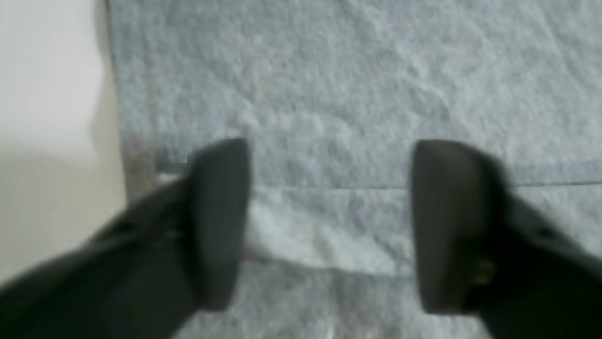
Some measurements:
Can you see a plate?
no
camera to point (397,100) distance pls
about 8.3 in
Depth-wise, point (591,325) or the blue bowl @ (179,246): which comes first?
not in view
